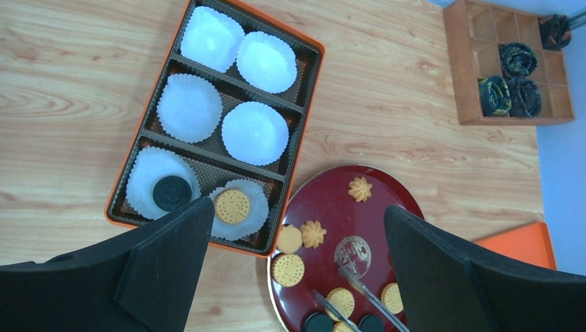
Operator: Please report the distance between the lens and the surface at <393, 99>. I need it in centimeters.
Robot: about 56.3cm
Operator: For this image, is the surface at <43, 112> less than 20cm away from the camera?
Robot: no
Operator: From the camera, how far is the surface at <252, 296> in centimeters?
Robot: about 41.7cm
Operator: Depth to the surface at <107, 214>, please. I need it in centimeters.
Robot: about 31.4cm
